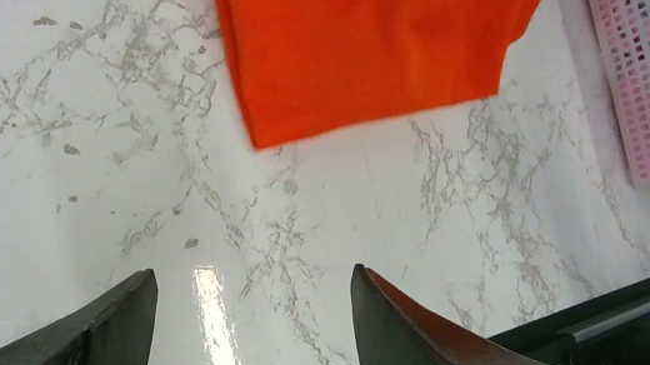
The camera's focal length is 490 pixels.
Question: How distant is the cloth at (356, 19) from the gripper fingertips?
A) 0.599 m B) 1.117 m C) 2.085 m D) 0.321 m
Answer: D

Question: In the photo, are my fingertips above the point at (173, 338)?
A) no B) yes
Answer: B

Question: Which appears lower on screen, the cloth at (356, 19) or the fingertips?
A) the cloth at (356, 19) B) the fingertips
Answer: B

